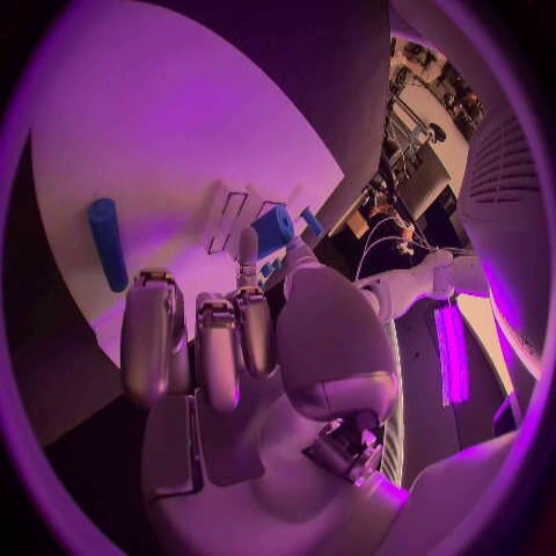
Checking: how far is point <396, 323> from my camera right now?
A: 233.5 cm
B: 366.0 cm
A
Checking: how far is point <327, 127> from my camera right now?
A: 13.3 cm
B: 22.5 cm
A
Checking: how far is point <320, 134> from my camera right now?
A: 13.5 cm
B: 7.8 cm
A
Checking: how far is point <346, 123> from my camera right now?
A: 7.5 cm
B: 14.6 cm
B
Checking: how far is point <400, 302> from my camera right now?
A: 6.6 cm
B: 11.1 cm
C: 18.7 cm
D: 31.4 cm
D
Checking: how far is point <324, 161> from my camera right now?
A: 18.1 cm
B: 39.1 cm
A
